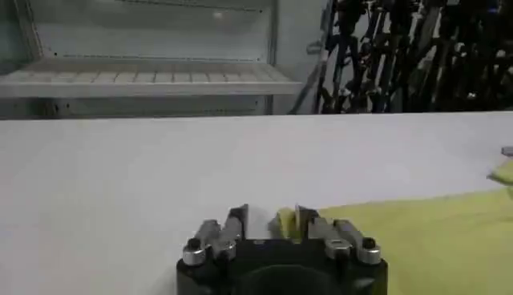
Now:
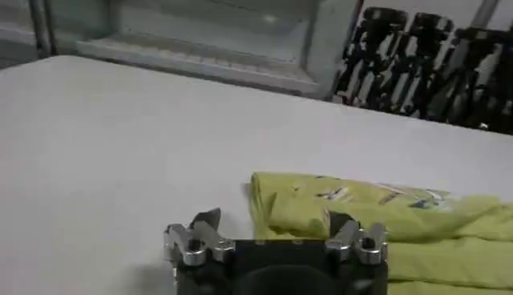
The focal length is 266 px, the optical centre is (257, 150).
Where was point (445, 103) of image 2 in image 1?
[426, 77]
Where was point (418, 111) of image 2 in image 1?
[400, 89]
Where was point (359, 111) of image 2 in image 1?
[377, 120]
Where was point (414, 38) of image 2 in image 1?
[388, 14]
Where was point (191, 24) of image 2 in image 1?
[133, 35]
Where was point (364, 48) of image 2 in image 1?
[338, 33]
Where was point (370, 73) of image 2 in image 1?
[349, 59]
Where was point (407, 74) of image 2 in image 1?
[385, 54]
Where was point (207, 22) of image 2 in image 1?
[151, 29]
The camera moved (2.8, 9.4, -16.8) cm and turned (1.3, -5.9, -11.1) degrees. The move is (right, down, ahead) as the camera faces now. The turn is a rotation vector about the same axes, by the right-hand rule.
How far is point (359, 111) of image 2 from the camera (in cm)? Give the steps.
Same point in image 1: (377, 120)
Lens distortion: small
Corrected for the turn = (377, 120) rotated by (-1.3, 5.9, 11.1) degrees = (415, 152)
Shift in x = 415 - 359 = 56 px
Pixels from centre = 415 - 257 = 158 px
Depth = (focal length * move right - pixels from centre * move ahead) / shift = (266 * 2.8 - 158 * (-16.8)) / 56 = (744.8 - (-2654.4)) / 56 = 3399.2 / 56 = 60.7 cm
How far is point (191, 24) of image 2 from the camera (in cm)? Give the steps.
Same point in image 1: (133, 35)
Lens distortion: small
Corrected for the turn = (133, 35) rotated by (-1.3, 5.9, 11.1) degrees = (188, 28)
Shift in y = 28 - 24 = 4 px, too small to triangulate
Depth by eye ≈ 125.9 cm
